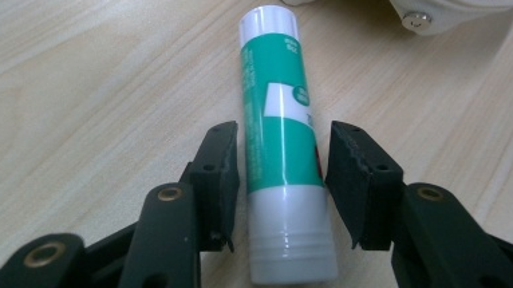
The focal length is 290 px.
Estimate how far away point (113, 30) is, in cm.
13.6
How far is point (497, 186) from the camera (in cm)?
11.6
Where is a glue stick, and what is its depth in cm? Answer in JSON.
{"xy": [292, 247], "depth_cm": 7.8}
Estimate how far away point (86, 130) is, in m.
0.115
